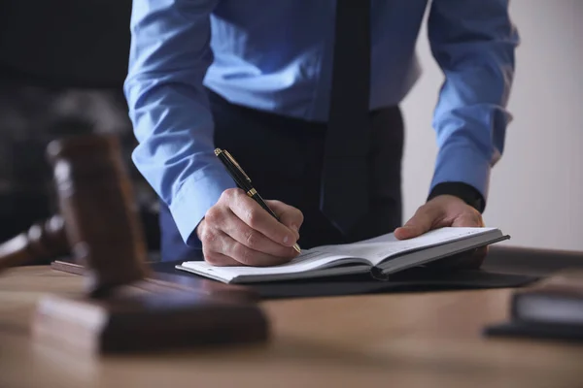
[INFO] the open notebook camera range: 1059 mm.
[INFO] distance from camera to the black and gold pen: 1152 mm.
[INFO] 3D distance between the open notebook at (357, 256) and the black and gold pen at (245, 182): 155 mm.
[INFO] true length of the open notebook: 298 mm.
